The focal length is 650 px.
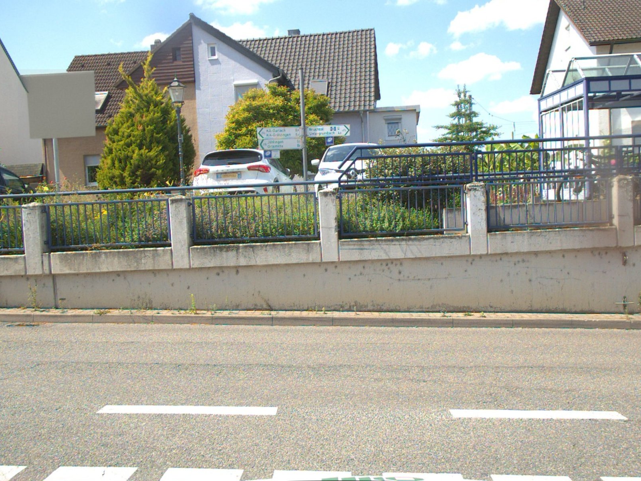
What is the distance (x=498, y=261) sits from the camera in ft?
36.5

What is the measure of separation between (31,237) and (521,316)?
847 cm

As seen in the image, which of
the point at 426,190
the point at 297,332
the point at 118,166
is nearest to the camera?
the point at 297,332

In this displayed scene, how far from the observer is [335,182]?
11.4m

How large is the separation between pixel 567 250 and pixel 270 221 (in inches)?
206

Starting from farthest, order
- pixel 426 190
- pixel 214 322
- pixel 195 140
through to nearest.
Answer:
pixel 195 140 > pixel 426 190 > pixel 214 322

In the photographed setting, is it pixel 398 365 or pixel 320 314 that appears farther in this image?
pixel 320 314

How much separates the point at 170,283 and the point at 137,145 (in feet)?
54.3

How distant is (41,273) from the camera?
37.0ft

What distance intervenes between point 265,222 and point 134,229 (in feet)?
7.61

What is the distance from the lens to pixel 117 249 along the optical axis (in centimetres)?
1126

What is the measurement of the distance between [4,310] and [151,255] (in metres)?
2.69

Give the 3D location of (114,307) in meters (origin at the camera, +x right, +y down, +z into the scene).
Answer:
(-3.57, 1.11, 11.32)

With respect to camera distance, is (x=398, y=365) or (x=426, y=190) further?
(x=426, y=190)

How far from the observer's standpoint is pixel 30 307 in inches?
449

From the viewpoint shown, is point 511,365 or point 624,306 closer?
point 511,365

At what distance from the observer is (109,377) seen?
6826 millimetres

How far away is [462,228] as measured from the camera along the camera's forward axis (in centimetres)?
1118

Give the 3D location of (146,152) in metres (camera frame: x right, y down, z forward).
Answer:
(-7.04, -3.39, 26.30)

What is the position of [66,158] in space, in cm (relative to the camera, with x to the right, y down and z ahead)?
(-1269, -388, 3265)

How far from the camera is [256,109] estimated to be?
82.3 feet

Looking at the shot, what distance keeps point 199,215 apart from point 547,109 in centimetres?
939

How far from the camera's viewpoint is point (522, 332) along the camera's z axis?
10007 millimetres
